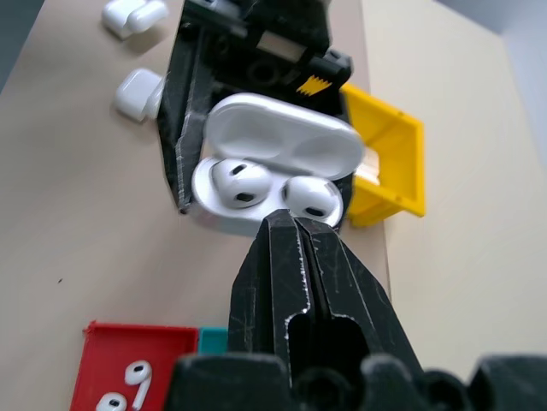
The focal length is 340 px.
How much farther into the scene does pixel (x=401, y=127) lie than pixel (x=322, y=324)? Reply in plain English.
Pixel (x=401, y=127) is farther from the camera than pixel (x=322, y=324) by 290 millimetres.
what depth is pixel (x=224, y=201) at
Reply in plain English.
Pixel (x=224, y=201) sits 101 millimetres from the camera.
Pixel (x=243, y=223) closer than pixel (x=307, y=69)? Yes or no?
yes
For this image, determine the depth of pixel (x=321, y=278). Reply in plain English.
The distance between the lens and pixel (x=321, y=278) is 65 millimetres.
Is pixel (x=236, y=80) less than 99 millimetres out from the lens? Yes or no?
no
